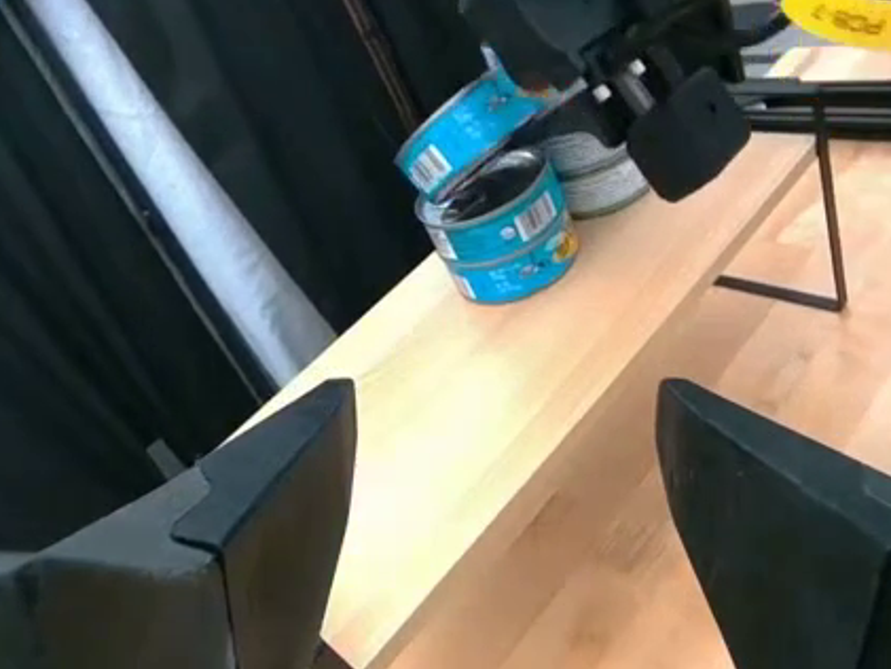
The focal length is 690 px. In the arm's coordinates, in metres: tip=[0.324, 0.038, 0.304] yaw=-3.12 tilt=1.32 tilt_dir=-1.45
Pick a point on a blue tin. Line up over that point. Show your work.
Blue tin: at (506, 206)
Spot straight below the gripper: below the picture
Error right in the picture: about -0.008 m
Error up in the picture: about 0.261 m
Picture right, in the arm's axes = (cos(yaw), sin(yaw)) = (cos(-3.12), sin(-3.12)) = (-1.000, -0.022)
Picture up, in the arm's axes = (-sin(yaw), cos(yaw)) = (0.022, -1.000)
Move = error right * picture right + error up * picture up = -0.008 * (-1.000, -0.022) + 0.261 * (0.022, -1.000) = (0.014, -0.261) m
New position = tip + move = (0.324, 0.038) + (0.014, -0.261) = (0.338, -0.223) m
Distance to move = sqrt(0.014^2 + (-0.261)^2) = 0.261 m
Lined up before moving (within 0.02 m)? 0.261 >= 0.02, so no
